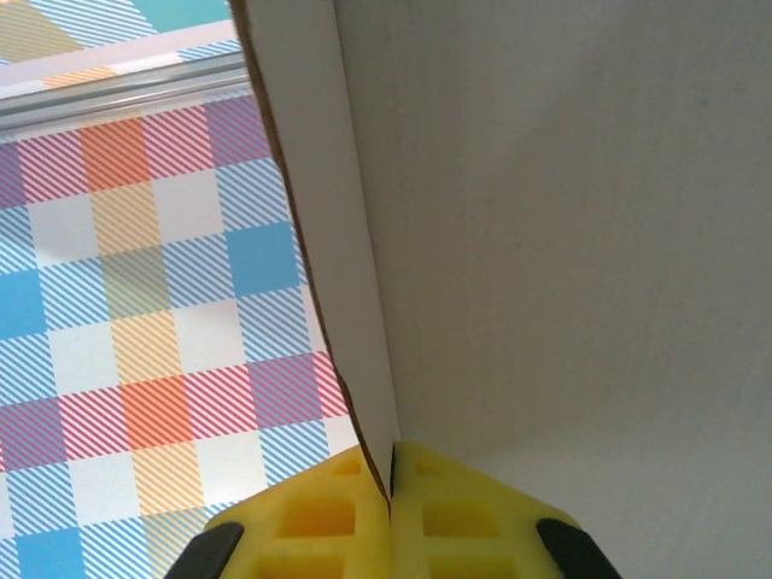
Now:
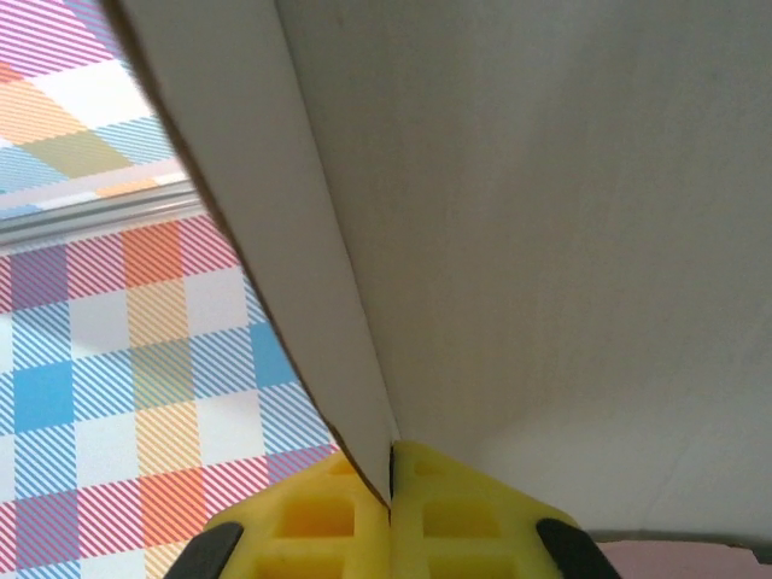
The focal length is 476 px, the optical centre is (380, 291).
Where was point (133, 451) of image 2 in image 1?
[111, 359]
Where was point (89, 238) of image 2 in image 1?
[42, 135]
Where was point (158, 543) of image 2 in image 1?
[144, 446]
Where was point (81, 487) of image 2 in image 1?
[61, 395]
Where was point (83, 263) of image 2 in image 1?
[39, 163]
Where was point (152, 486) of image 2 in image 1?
[134, 394]
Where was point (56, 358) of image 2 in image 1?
[20, 267]
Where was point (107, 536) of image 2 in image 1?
[93, 440]
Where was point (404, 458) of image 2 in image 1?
on the gripper
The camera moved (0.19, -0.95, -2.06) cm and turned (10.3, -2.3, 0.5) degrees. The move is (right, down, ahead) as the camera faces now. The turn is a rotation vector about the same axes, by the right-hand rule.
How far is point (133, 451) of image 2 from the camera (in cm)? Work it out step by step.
In image 1: (111, 359)
Lens distortion: small
Without the rotation = (111, 359) rotated by (-10.3, 2.3, -0.5) degrees = (126, 449)
Disparity in x = 126 - 133 = -7 px, too small to triangulate
Depth by eye ≈ 63.2 cm
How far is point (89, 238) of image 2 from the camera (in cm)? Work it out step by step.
In image 1: (42, 135)
Lens distortion: small
Without the rotation = (42, 135) rotated by (-10.3, 2.3, -0.5) degrees = (82, 231)
Disparity in x = 82 - 89 = -7 px, too small to triangulate
Depth by eye ≈ 69.9 cm
